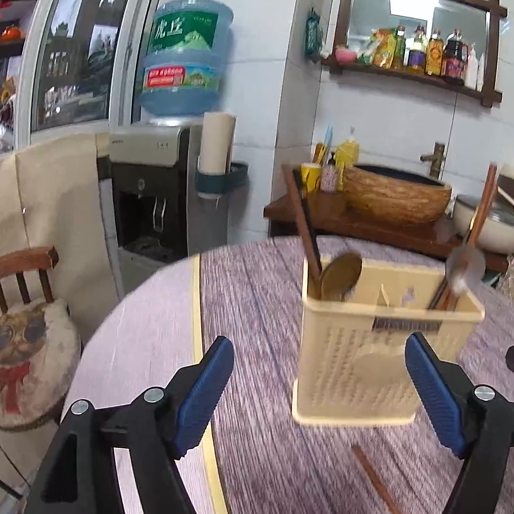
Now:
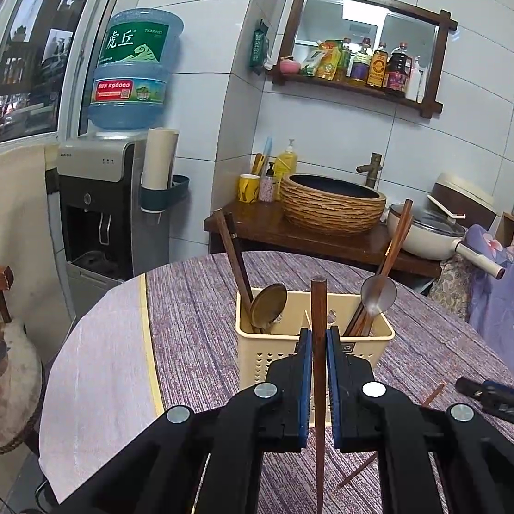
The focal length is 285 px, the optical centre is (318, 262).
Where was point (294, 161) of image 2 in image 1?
[356, 150]
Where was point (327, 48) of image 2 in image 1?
[382, 36]
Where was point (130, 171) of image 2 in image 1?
[185, 157]
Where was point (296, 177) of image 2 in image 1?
[359, 166]
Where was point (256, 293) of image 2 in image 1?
[325, 264]
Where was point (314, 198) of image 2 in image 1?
[379, 185]
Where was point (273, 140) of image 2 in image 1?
[333, 130]
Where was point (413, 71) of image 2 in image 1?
[470, 58]
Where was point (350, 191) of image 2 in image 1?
[416, 180]
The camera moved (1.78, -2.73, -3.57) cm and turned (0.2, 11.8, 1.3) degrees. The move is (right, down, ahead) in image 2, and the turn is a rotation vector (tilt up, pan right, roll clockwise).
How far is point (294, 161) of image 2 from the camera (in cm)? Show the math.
In image 1: (356, 150)
Lens distortion: too large to triangulate
Depth ≈ 113.9 cm
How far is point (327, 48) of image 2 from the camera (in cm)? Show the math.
In image 1: (382, 36)
Lens distortion: too large to triangulate
Depth ≈ 91.3 cm
